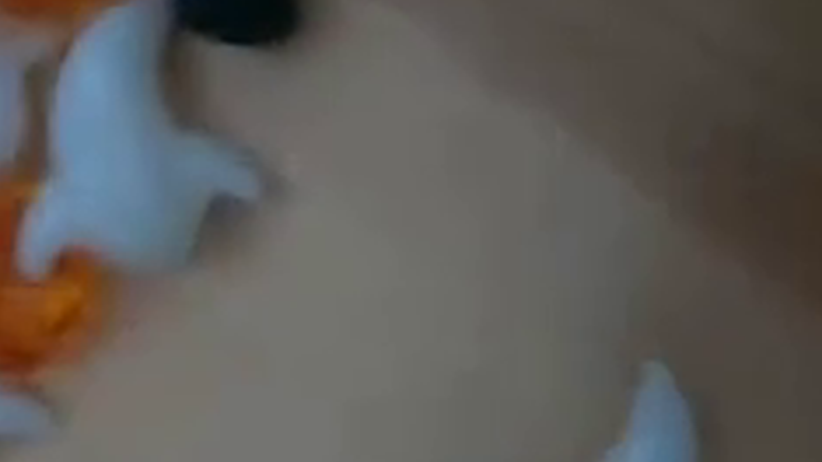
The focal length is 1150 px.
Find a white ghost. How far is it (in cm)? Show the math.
Location: (141, 180)
Endpoints: (60, 74), (163, 269)
Size in pixels = √((163 − 60)² + (269 − 74)²) = 221 px
True size ≈ 2.5 cm
Depth = focal length × true size / size in pixels = 1150 × 2.5 / 221 = 13.0 cm
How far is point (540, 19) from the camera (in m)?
0.12
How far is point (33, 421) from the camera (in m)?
0.14
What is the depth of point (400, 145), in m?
0.13
